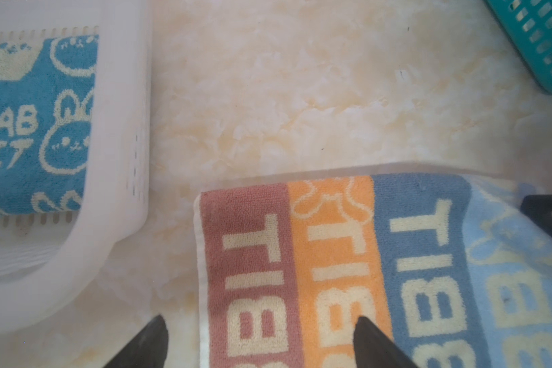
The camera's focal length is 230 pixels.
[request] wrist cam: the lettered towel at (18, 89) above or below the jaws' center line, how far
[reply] 3.2 inches up
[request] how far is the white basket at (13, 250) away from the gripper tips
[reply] 7.9 inches
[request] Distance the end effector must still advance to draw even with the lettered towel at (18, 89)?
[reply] 5.2 inches
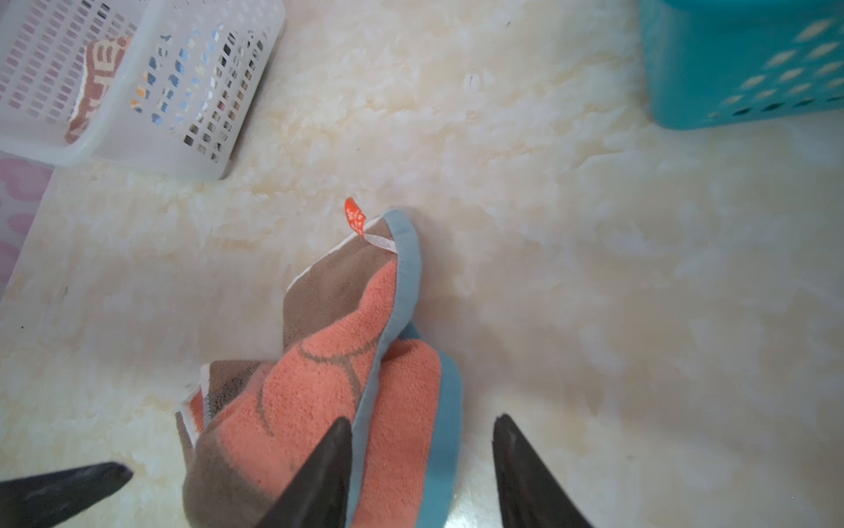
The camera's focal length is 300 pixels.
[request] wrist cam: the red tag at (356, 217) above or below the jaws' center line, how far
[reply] 1.4 inches up
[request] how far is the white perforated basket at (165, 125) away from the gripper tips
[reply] 11.0 inches
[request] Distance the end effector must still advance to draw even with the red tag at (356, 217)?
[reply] 3.7 inches
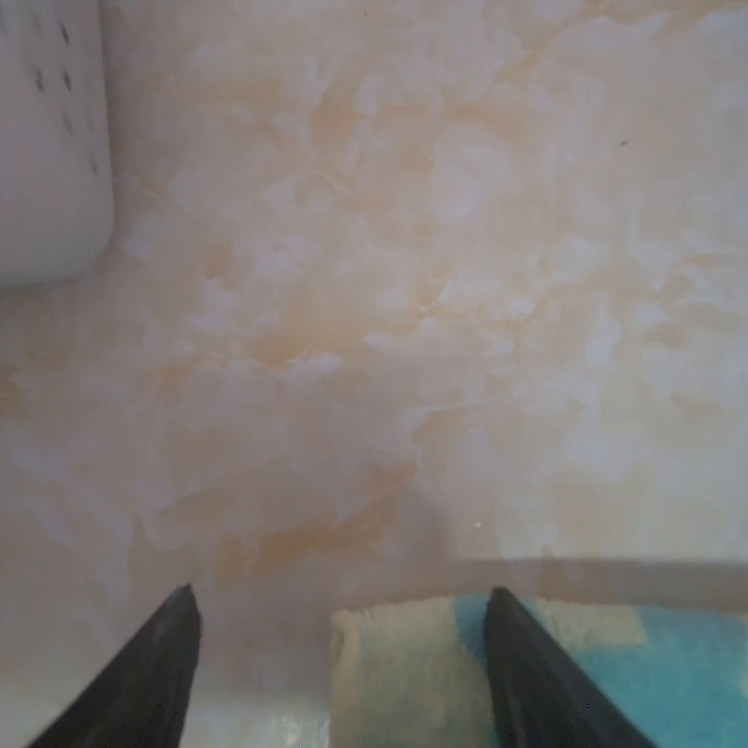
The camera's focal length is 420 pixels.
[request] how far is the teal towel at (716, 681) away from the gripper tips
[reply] 3.1 inches
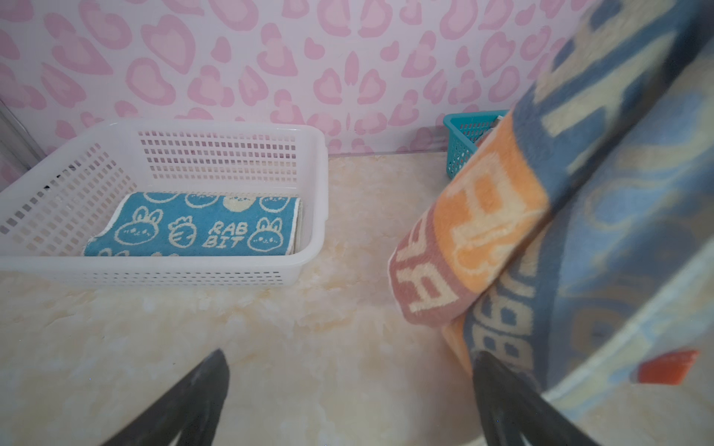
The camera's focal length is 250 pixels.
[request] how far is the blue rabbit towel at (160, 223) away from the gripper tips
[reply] 15.3 inches
